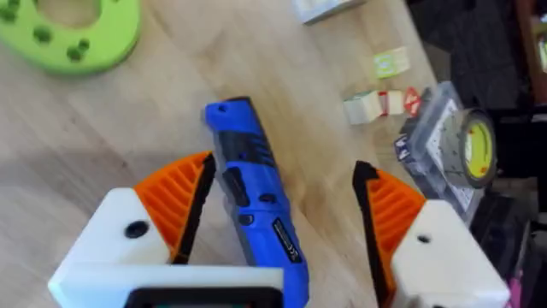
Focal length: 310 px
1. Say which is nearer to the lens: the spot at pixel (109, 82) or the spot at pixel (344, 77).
Between the spot at pixel (109, 82) and the spot at pixel (344, 77), the one closer to the camera is the spot at pixel (109, 82).
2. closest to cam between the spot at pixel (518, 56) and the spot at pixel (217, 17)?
Depth-wise, of the spot at pixel (518, 56) and the spot at pixel (217, 17), the nearer is the spot at pixel (217, 17).
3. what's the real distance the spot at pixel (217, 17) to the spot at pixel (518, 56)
The distance of the spot at pixel (217, 17) from the spot at pixel (518, 56) is about 353.3 centimetres.
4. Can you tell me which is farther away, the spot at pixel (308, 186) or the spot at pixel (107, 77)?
Depth comparison of the spot at pixel (308, 186) and the spot at pixel (107, 77): the farther is the spot at pixel (308, 186).
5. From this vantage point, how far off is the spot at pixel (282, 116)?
The depth of the spot at pixel (282, 116) is 32.1 centimetres.
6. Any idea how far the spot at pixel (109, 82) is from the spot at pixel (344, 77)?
The distance from the spot at pixel (109, 82) to the spot at pixel (344, 77) is 24.9 centimetres.
